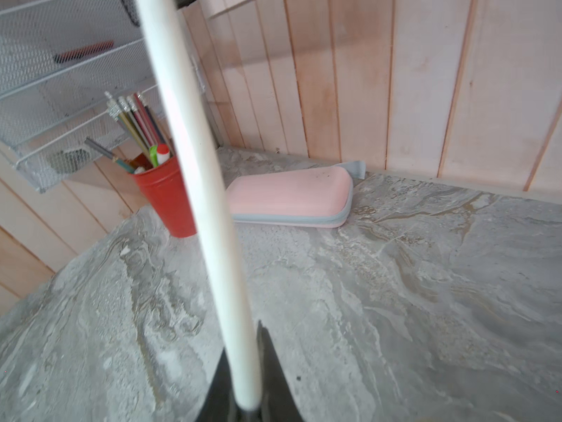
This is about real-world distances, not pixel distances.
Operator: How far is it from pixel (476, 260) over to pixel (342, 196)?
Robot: It comes to 124 mm.
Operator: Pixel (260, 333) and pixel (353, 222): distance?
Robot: roughly 228 mm
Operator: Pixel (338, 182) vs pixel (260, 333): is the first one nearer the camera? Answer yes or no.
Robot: No
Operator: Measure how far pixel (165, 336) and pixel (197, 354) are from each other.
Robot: About 49 mm apart.
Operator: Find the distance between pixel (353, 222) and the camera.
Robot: Close to 294 mm.
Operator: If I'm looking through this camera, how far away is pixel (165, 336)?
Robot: Maybe 242 mm.
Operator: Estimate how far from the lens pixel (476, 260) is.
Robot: Looks like 229 mm.
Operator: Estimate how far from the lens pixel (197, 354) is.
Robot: I'd say 221 mm.
